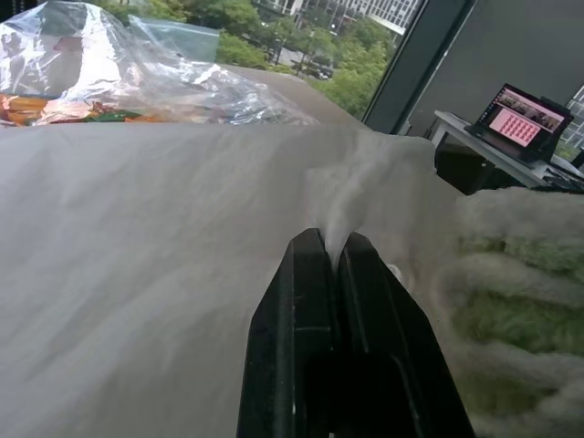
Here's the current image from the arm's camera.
Which of the two, the surface at (x=426, y=349) or the surface at (x=571, y=306), is further from the camera?
The surface at (x=571, y=306).
The surface at (x=168, y=291) is how far from the camera?
About 10.1 cm.
Length of the straight line joining the surface at (x=520, y=247) and the surface at (x=510, y=295)?
About 1.3 cm.
What's the camera's distance to the surface at (x=510, y=295)?
About 9.7 cm.
The surface at (x=520, y=247) closer than 20 cm to the lens? True or false?
True.
Estimate how far from the lens the surface at (x=557, y=311) is.
About 9.0 cm.
Give the depth of the surface at (x=549, y=338) relative to the camera.
About 9.0 cm.
